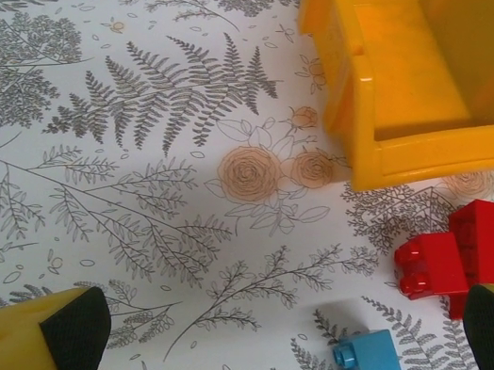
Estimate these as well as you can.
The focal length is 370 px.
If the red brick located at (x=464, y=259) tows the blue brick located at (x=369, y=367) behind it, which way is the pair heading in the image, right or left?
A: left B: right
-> B
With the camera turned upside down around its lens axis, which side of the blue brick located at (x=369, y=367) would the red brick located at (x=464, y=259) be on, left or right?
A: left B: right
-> A
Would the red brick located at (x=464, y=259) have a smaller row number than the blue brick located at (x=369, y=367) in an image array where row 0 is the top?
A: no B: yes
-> B
